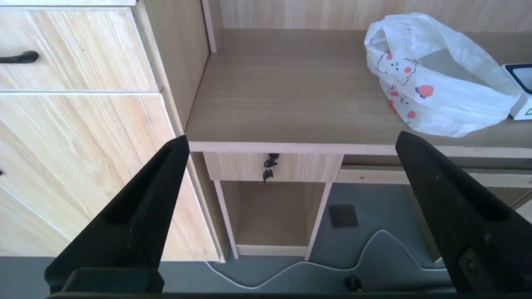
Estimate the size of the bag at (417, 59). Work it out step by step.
True size ≈ 30.4 cm
Edges: (380, 22), (484, 126)
Size in pixels = √((484 − 380)² + (126 − 22)²) = 147 px
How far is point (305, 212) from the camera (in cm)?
105.7
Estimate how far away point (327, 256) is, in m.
1.09
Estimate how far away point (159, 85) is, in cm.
43.2
